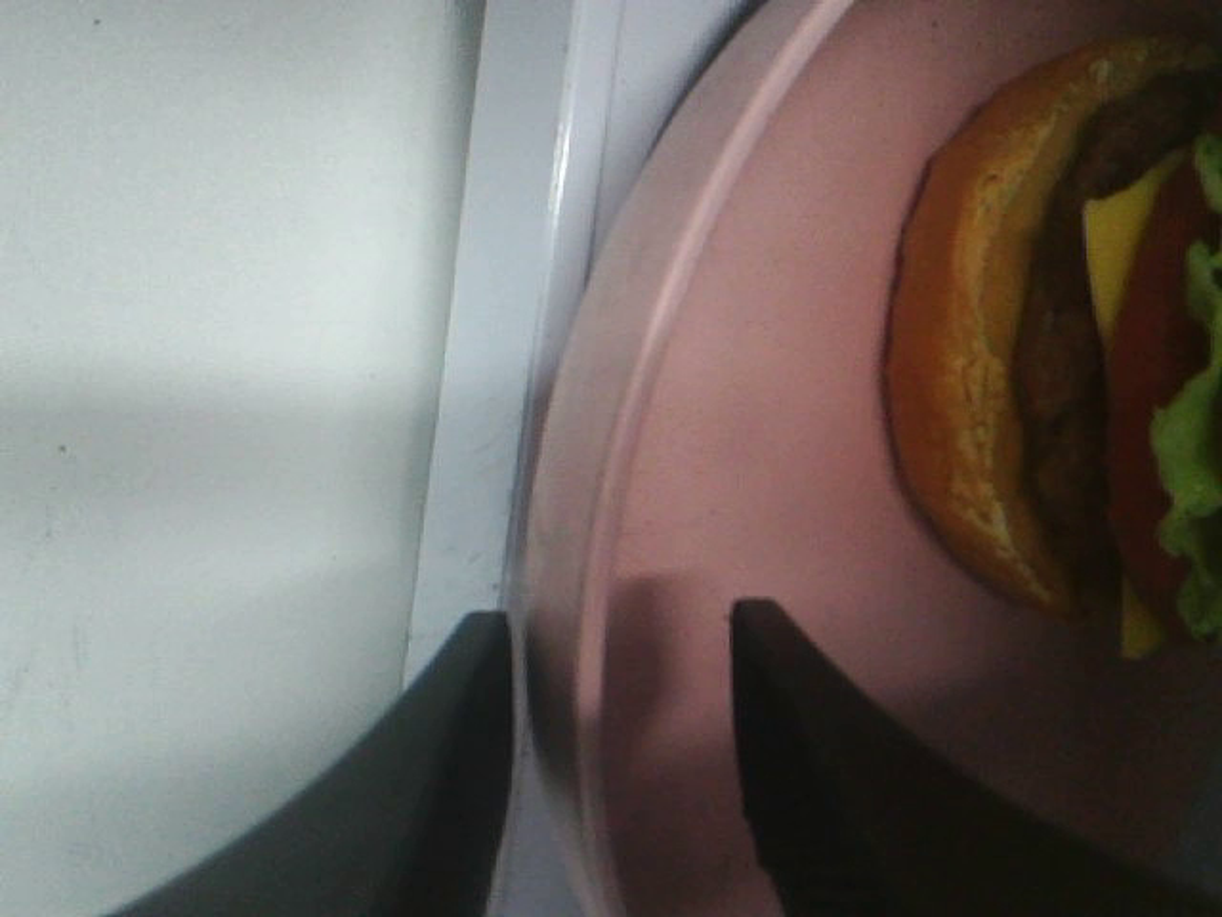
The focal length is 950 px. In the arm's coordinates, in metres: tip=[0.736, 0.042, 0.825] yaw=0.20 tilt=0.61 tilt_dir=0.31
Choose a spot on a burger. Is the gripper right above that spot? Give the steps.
Burger: pixel (1032, 342)
Where the gripper would land: (472, 564)
Error right in the picture ≈ 0.074 m
Error up in the picture ≈ 0.034 m
Picture right, in the arm's axes = (cos(yaw), sin(yaw)) = (cos(0.20), sin(0.20)) = (0.980, 0.199)
Picture up, in the arm's axes = (-sin(yaw), cos(yaw)) = (-0.199, 0.980)
Move = error right × picture right + error up × picture up = 0.074 × (0.980, 0.199) + 0.034 × (-0.199, 0.980) = (0.066, 0.048) m
Target = tip + move = (0.736, 0.042) + (0.066, 0.048) = (0.802, 0.090) m
Length of the move = √(0.066² + 0.048²) = 0.082 m
Lined up (within 0.02 m)? 0.082 ≥ 0.02, so no
